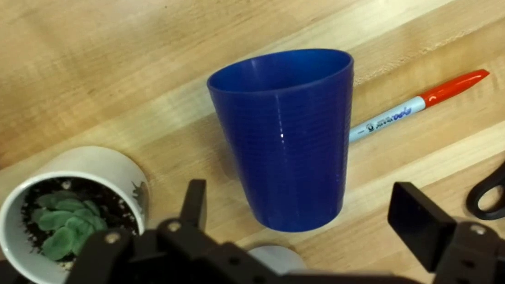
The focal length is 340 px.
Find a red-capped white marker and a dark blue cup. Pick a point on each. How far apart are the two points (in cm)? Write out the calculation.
Red-capped white marker: pixel (402, 111), depth ≈ 24.5 cm
Dark blue cup: pixel (288, 151), depth ≈ 17.3 cm
Difference across the image ≈ 9.9 cm
Depth difference = 24.5 - 17.3 = 7.2 cm
Total distance = √(difference across the image² + depth difference²) = √(9.9² + 7.2²) = 12.2 cm
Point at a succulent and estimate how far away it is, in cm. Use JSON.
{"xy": [64, 220], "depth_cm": 20.5}
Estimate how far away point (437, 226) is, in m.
0.125
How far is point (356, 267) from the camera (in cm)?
30.3
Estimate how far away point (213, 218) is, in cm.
26.9
